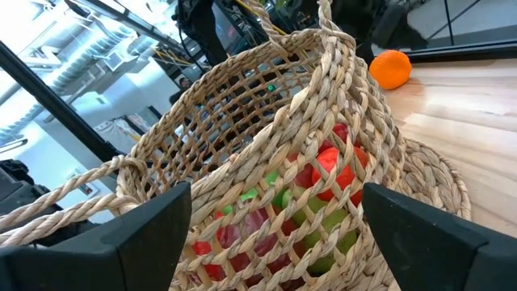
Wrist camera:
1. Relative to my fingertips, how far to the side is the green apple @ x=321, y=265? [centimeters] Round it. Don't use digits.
Four centimetres right.
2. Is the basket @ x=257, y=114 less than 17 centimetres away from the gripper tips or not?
No.
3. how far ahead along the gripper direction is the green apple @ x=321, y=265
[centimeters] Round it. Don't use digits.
Five centimetres.
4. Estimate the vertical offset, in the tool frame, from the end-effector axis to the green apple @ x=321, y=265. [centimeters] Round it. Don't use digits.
Nine centimetres down.
